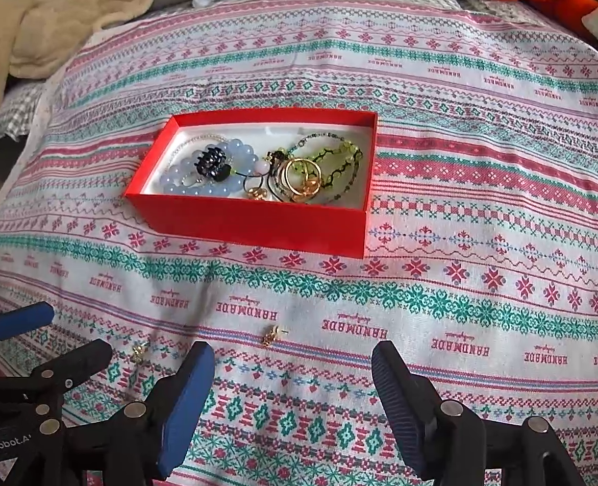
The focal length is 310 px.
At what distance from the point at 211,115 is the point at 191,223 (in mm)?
99

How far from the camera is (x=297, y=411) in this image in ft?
0.57

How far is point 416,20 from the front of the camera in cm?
33.5

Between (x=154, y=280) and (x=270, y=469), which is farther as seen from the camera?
(x=154, y=280)

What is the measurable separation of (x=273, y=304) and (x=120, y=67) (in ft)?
1.72

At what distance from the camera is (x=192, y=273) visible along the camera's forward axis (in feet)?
0.74

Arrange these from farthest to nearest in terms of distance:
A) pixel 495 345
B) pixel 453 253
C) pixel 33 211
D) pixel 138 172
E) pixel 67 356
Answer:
pixel 33 211
pixel 138 172
pixel 453 253
pixel 495 345
pixel 67 356

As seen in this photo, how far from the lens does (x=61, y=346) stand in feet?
0.70

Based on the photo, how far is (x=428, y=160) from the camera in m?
0.25

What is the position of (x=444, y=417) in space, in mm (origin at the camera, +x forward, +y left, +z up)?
(67, -39, -45)

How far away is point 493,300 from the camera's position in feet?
0.59

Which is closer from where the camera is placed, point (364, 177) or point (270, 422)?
point (270, 422)

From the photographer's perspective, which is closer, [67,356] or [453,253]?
[67,356]

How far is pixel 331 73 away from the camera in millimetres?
324

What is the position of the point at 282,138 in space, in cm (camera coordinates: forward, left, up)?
(23.9, 1.3, 8.3)

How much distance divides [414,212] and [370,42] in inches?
10.13

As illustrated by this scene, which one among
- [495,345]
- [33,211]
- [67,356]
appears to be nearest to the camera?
[67,356]

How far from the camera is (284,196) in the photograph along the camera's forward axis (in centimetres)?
21.7

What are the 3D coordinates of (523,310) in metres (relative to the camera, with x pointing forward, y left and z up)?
(0.177, -0.159, -0.044)

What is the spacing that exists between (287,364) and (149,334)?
0.11 metres

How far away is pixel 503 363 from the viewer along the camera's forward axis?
0.16m

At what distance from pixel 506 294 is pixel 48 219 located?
17.29 inches

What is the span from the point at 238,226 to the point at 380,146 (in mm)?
147
